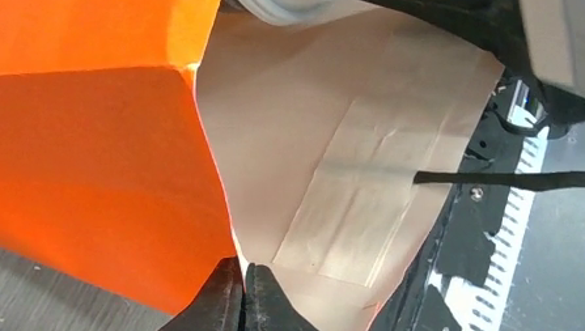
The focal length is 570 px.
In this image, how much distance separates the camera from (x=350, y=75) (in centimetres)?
23.2

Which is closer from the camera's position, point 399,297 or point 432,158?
point 432,158

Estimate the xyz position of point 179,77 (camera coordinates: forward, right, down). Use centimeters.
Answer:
(11.2, -2.3, -1.7)

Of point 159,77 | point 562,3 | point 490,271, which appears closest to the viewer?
point 562,3

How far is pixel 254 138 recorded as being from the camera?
0.23 meters

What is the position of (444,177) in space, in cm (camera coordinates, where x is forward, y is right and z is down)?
(19.0, 4.9, 0.4)

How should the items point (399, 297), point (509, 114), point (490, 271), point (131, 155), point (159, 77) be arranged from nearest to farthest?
point (159, 77) < point (131, 155) < point (399, 297) < point (490, 271) < point (509, 114)

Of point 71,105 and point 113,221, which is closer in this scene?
point 71,105

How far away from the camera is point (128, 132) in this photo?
5.18 inches

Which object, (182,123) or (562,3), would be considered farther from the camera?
(182,123)

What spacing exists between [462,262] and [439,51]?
0.25 m

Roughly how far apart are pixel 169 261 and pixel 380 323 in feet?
0.83

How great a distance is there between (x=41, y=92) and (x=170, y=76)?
0.140ft

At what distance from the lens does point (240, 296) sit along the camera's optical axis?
0.11 m

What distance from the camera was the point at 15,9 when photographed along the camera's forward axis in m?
0.15

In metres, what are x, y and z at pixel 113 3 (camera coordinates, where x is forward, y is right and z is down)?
(0.134, -0.043, -0.038)

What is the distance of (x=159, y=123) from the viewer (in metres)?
0.12

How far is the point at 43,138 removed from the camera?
15.2 cm

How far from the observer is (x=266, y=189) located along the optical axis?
215 mm

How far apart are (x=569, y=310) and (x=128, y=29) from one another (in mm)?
442

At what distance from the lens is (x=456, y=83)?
0.689ft

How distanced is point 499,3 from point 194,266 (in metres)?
0.13

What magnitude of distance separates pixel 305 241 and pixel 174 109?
90mm
